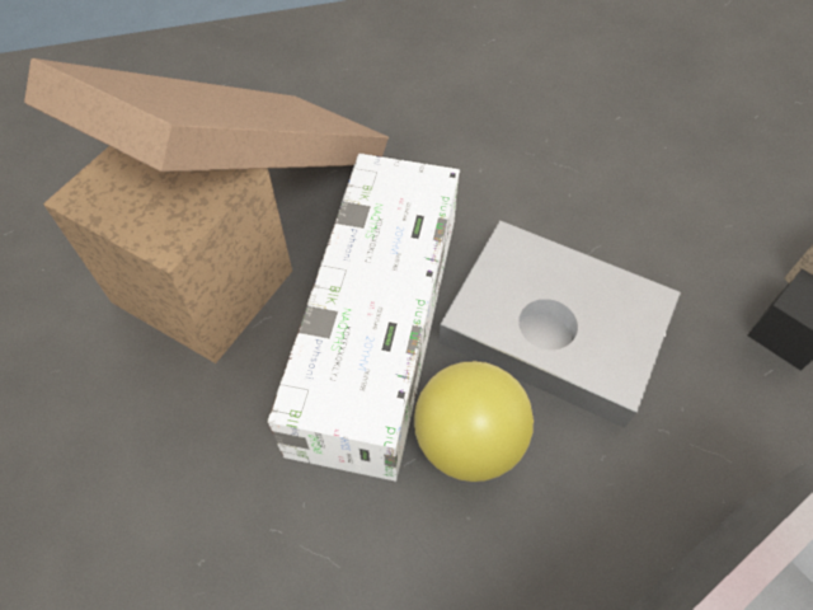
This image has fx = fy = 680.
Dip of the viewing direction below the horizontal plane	58°
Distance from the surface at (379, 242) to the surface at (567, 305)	9.5cm
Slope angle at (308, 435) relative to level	89°
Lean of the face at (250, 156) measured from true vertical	0°
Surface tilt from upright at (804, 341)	0°
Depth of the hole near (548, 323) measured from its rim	1.4cm
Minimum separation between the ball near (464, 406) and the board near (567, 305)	1.5cm
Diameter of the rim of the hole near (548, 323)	2.8cm
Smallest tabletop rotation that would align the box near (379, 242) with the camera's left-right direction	78°
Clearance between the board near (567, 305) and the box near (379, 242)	0.6cm
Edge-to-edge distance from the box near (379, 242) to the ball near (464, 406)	0.3cm
